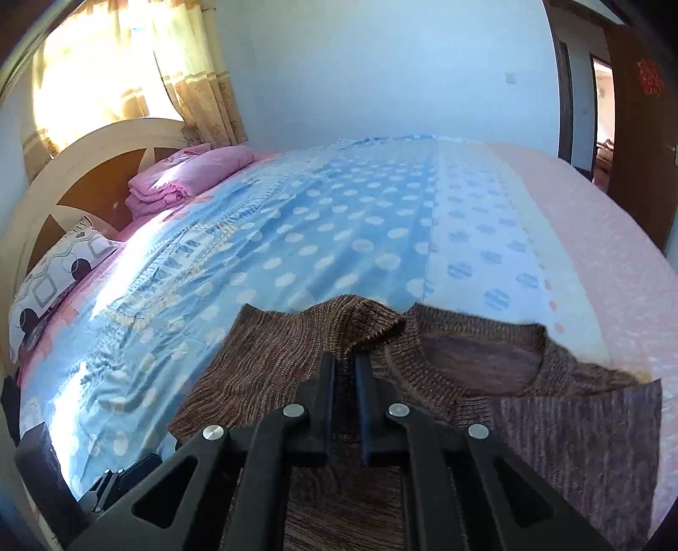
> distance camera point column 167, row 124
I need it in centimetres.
99.0 centimetres
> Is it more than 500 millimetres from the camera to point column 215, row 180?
yes
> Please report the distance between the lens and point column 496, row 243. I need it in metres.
0.317 metres
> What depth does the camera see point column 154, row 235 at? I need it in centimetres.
62.3 centimetres
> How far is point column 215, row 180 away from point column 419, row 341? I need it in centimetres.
110.1 centimetres
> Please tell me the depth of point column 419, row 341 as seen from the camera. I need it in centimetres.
21.9 centimetres
